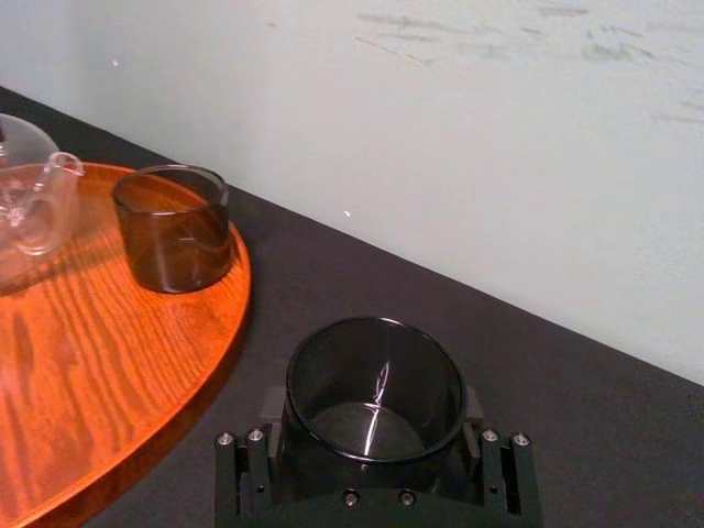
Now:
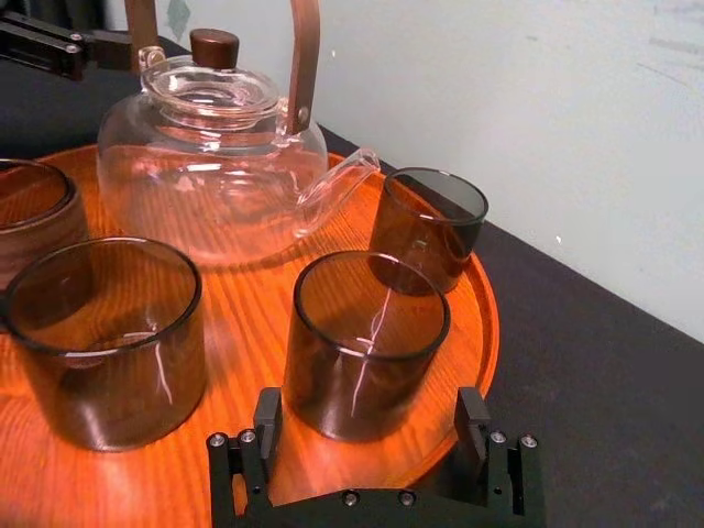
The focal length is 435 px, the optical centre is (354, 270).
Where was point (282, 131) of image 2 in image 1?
out of view
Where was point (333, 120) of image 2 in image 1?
[136, 131]
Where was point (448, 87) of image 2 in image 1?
[220, 82]
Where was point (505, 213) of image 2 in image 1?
[296, 196]
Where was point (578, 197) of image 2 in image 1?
[349, 171]
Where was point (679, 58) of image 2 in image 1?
[384, 30]
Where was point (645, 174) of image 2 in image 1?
[391, 139]
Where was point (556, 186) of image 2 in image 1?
[329, 163]
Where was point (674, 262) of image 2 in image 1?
[435, 217]
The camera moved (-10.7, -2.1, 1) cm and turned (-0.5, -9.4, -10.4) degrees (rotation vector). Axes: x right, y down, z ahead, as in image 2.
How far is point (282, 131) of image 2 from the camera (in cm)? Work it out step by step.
Match in image 1: out of view, so can't triangulate
Estimated depth ~ 24.2 cm
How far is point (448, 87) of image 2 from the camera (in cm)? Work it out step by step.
Match in image 1: (220, 82)
Lens distortion: small
Without the rotation = (220, 82) rotated by (0.5, 9.4, 10.4) degrees = (329, 69)
Shift in x = 329 - 448 = -119 px
Pixels from centre = 329 - 354 = -25 px
Depth = (focal length * move right - pixels from centre * move ahead) / shift = (435 * (-10.7) - (-25) * 1) / (-119) = (-4654.5 - (-25)) / (-119) = -4629.5 / (-119) = 38.9 cm
